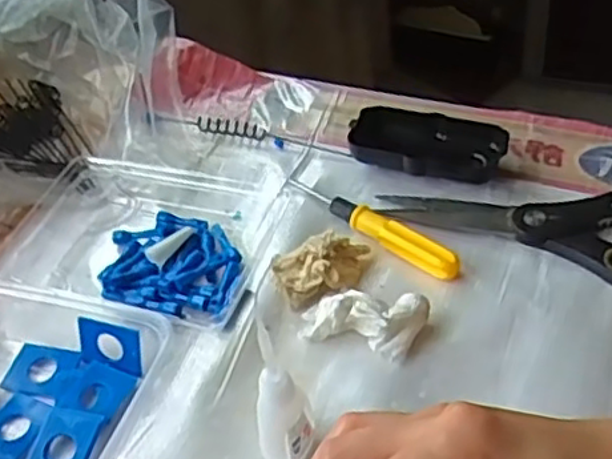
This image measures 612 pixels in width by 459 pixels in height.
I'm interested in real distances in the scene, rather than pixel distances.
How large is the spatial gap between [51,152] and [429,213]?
1.005ft

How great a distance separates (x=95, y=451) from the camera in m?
0.42

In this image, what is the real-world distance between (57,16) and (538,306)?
44.1 centimetres

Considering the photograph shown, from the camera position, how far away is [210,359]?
45.5cm

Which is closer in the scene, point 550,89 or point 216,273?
point 216,273

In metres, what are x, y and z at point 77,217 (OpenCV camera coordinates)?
(-0.165, -0.009, 0.560)

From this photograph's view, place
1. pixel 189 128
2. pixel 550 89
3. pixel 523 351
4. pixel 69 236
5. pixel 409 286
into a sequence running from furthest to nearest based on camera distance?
pixel 550 89 > pixel 189 128 > pixel 69 236 > pixel 409 286 > pixel 523 351

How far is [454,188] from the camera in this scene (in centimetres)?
53.4

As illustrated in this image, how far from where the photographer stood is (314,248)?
1.570ft

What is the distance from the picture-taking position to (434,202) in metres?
0.53

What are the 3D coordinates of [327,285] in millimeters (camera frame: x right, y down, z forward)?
(14, 34, 469)

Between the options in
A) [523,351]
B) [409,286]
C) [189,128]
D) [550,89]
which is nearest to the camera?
[523,351]

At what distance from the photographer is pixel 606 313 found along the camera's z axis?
1.486 ft

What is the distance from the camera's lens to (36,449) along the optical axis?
0.42m

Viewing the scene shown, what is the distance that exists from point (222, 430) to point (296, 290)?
0.319 feet

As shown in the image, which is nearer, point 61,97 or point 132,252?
point 132,252

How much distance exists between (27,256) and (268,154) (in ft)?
0.63

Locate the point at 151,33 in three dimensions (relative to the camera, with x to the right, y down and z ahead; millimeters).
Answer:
(-120, -152, 601)

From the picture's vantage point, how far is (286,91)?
0.65 meters

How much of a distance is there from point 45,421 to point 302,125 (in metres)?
0.30

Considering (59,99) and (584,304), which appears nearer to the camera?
(584,304)

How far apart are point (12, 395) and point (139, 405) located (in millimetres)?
78

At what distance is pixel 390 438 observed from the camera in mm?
311
